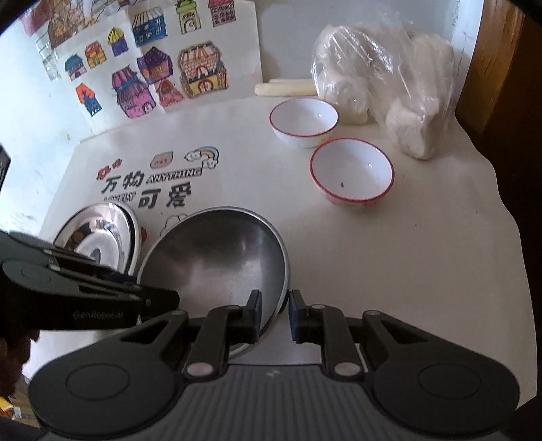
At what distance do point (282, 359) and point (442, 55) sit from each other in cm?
39.8

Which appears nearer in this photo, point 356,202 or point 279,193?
point 356,202

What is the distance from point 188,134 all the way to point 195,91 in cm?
9.3

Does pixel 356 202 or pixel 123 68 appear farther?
pixel 123 68

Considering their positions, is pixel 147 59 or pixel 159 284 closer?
pixel 159 284

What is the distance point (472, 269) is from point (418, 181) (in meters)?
0.125

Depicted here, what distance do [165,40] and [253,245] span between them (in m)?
0.366

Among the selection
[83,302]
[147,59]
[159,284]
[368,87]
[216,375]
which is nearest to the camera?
[216,375]

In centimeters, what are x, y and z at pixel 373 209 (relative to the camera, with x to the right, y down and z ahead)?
(10.8, -2.8, 25.8)

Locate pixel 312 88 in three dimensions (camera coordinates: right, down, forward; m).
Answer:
(0.062, -0.236, 0.352)

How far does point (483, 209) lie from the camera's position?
0.773ft

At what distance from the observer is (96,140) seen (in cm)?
40.9

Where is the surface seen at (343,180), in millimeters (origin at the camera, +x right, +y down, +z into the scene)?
(79, -63, 278)

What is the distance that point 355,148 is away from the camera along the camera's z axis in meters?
0.263

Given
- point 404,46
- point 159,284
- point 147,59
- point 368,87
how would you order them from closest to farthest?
point 159,284 < point 404,46 < point 368,87 < point 147,59

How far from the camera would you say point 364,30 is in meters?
0.209

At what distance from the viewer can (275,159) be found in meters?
0.308

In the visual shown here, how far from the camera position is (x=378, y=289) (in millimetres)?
218

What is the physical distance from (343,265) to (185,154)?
0.265 m

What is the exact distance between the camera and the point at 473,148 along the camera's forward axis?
0.280 meters

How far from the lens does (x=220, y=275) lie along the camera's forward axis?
185mm

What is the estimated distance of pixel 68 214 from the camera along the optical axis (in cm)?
32.1

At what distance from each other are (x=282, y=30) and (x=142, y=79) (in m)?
0.252
